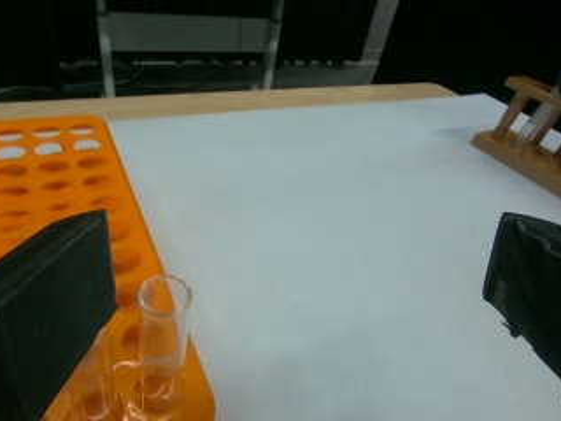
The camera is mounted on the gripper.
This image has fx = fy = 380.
### What's nearer the camera in this picture, the orange rack near column 4, row 185 or the wooden rack near column 558, row 165? Answer in a sentence.
Comparing the orange rack near column 4, row 185 with the wooden rack near column 558, row 165, the nearer to the camera is the orange rack.

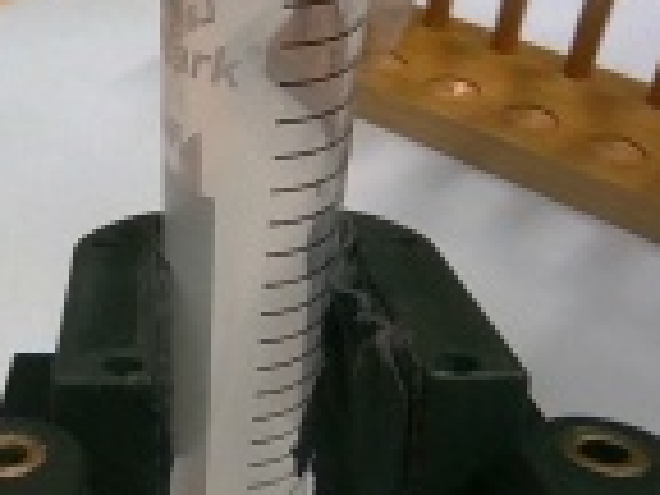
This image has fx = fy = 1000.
### What's nearer the camera in this picture, the point at column 396, row 162 or the red-capped tube near column 249, row 286? Answer in a sentence.
Comparing the point at column 396, row 162 with the red-capped tube near column 249, row 286, the nearer to the camera is the red-capped tube near column 249, row 286.

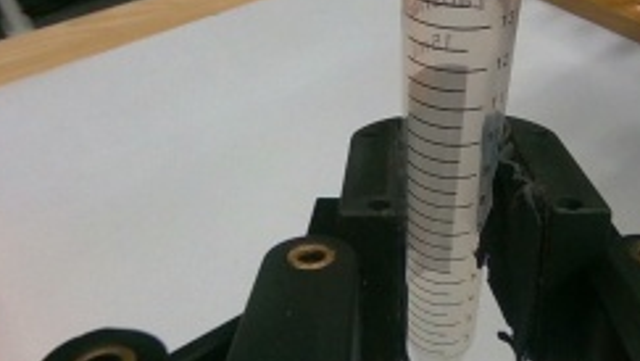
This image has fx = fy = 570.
### What's nearer the camera in this picture, the point at column 514, row 191 or the point at column 104, row 254? Answer in a sentence.
Comparing the point at column 514, row 191 with the point at column 104, row 254, the nearer to the camera is the point at column 514, row 191.

